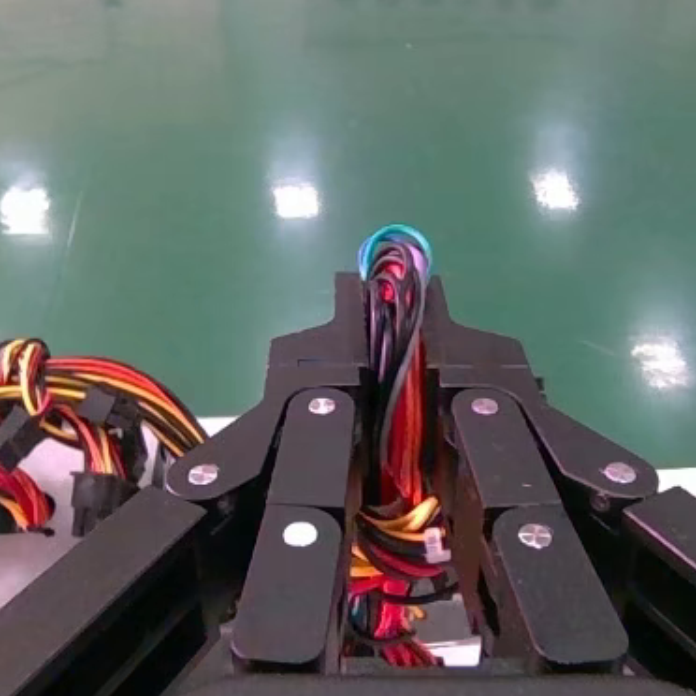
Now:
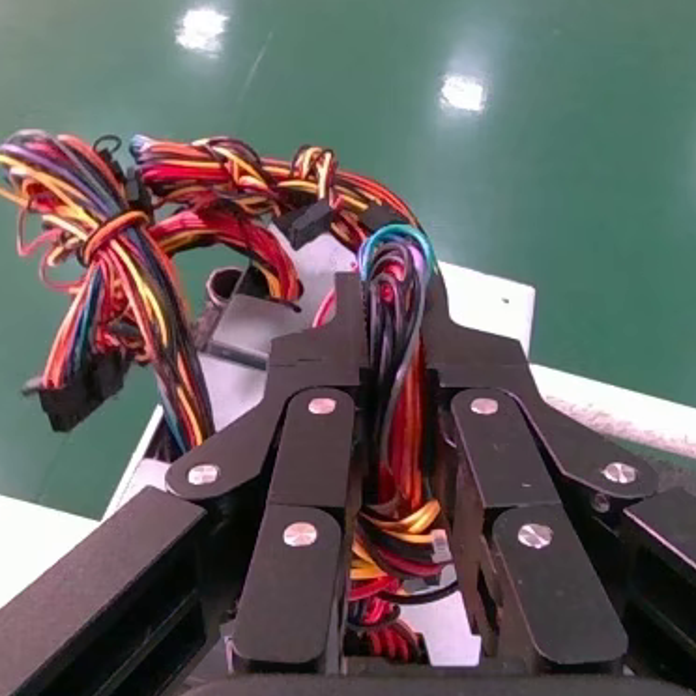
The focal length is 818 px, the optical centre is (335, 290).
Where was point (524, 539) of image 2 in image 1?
on the gripper
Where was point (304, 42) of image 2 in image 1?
[120, 198]
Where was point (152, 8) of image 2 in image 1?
out of view
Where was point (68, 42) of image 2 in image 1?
out of view
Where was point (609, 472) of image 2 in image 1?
on the gripper
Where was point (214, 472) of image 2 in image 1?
on the gripper
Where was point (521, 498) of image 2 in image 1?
on the gripper
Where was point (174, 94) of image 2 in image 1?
out of view
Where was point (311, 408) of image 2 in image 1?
on the gripper
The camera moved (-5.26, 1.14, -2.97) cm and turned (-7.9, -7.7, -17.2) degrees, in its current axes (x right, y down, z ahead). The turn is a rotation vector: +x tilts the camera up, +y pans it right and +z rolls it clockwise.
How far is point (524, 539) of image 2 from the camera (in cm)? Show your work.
In image 1: it moves with the camera, so can't triangulate
Depth by eye ≈ 8.9 cm
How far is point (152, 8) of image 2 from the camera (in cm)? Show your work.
In image 1: out of view, so can't triangulate
Depth by eye ≈ 208.1 cm
